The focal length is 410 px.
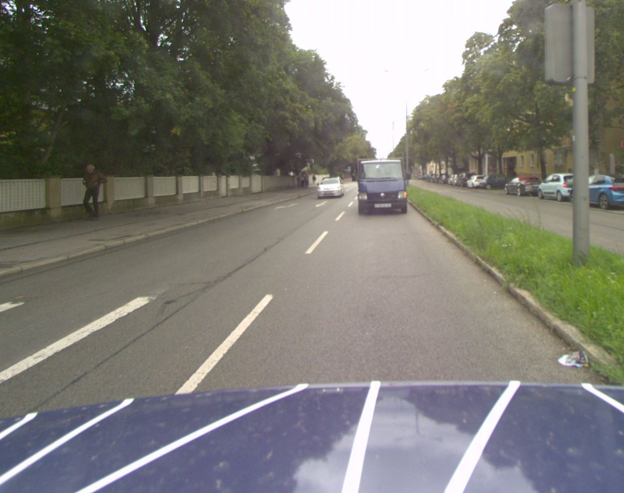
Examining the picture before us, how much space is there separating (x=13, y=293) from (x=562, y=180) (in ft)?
74.1

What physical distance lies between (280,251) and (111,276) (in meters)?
3.27

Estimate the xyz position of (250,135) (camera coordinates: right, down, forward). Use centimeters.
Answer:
(-435, -824, 3067)

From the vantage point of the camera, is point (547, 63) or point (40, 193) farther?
point (40, 193)

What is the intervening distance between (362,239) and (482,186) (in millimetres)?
32029

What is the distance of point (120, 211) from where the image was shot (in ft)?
58.9

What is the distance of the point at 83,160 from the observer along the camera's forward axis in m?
15.9

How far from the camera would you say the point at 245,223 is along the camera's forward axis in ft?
51.9

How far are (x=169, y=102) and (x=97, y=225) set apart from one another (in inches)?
203

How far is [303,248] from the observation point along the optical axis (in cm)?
984

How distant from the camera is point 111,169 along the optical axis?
1738 centimetres

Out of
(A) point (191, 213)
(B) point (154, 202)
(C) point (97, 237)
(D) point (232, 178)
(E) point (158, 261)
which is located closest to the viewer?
(E) point (158, 261)

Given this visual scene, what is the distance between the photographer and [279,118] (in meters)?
33.3

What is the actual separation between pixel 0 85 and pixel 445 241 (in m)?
13.6

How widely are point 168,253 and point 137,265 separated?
47.2 inches

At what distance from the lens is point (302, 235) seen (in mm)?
11942

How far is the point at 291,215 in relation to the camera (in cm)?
1794

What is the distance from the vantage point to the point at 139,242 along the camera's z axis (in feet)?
39.9

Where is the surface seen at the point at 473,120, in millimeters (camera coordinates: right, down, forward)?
(16607, -12758, 38855)

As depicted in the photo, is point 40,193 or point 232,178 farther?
point 232,178

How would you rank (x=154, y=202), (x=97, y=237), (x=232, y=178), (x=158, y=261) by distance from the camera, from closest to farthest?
(x=158, y=261) → (x=97, y=237) → (x=154, y=202) → (x=232, y=178)

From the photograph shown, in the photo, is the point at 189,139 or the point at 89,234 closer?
the point at 89,234

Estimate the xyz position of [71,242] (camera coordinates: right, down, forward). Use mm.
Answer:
(-6119, -226, 12053)
